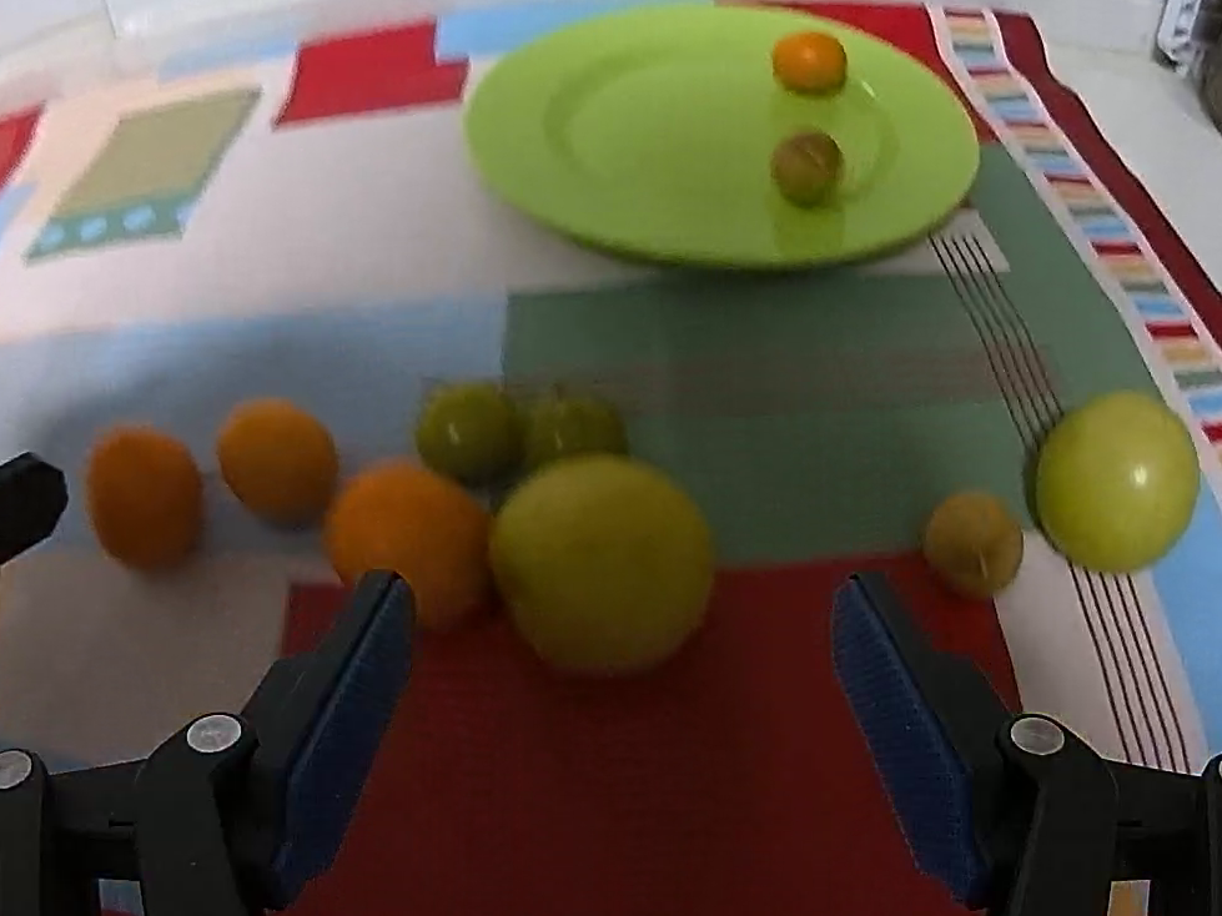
Along the image's vertical axis, the small brownish fruit located at (808,164) is displaced from the small yellowish fruit located at (972,540) in this direction: up.
Pushing the small brownish fruit located at (808,164) to the large yellow-green apple located at (602,575) moves it, in depth from the camera, closer
Considering only the image's vertical axis, the way the large yellow-green apple located at (602,575) lies from the small orange fruit located at (808,60) is down.
Judged by distance to the camera, the green apple located at (1116,478) versus the small orange fruit located at (808,60) is closer.
the depth move for the small brownish fruit located at (808,164) to reach the small yellowish fruit located at (972,540), relative to the camera, is closer
